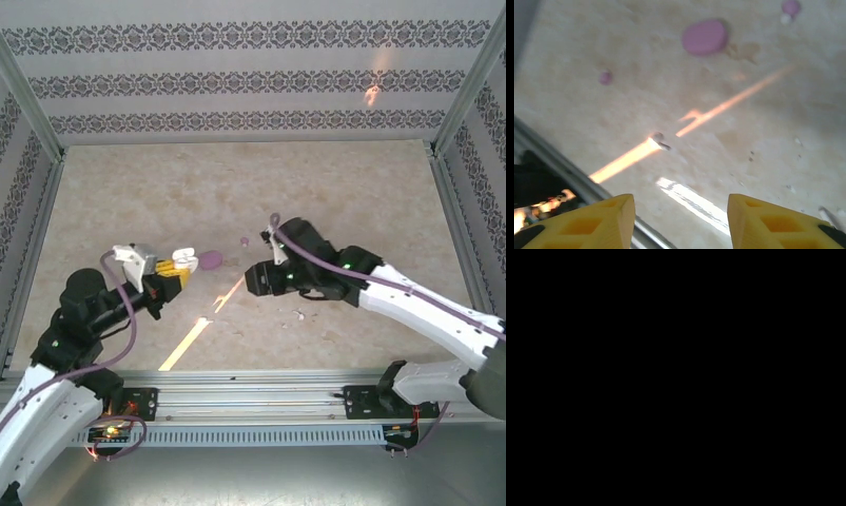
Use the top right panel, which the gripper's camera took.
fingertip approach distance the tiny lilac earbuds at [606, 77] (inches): 11.4
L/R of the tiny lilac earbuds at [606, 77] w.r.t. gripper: left
